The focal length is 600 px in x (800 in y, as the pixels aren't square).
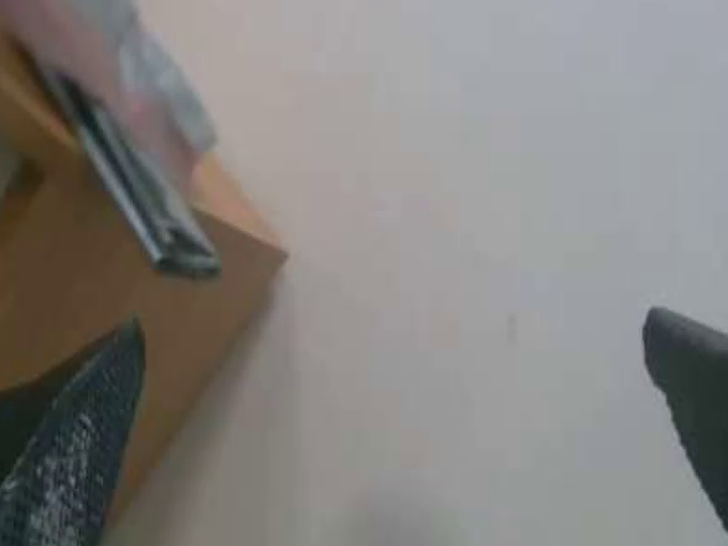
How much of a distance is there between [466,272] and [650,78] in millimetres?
183

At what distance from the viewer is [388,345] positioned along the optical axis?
53.3cm

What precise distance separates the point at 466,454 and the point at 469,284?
0.110 meters

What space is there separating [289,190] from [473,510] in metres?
0.268

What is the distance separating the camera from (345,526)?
53.0 cm

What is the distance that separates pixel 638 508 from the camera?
49.3cm

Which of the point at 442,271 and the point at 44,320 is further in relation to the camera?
the point at 442,271

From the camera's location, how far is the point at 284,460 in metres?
0.541

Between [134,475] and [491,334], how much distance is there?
1.103 feet

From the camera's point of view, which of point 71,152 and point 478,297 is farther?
point 478,297

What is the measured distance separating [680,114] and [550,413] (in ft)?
0.672

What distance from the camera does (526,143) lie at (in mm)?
517

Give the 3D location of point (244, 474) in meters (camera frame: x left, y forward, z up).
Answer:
(0.110, 0.546, -0.139)

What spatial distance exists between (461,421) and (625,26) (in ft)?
0.901

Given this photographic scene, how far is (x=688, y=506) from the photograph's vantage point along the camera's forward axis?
486 mm

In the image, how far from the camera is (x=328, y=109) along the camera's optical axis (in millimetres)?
551

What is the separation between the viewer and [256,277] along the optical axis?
501mm

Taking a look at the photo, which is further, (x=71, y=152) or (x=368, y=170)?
(x=368, y=170)

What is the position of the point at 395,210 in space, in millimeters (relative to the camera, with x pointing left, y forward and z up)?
(-27, 538, 41)

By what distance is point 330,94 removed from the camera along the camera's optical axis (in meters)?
0.551

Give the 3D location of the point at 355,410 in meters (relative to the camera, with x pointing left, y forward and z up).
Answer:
(0.008, 0.534, -0.092)
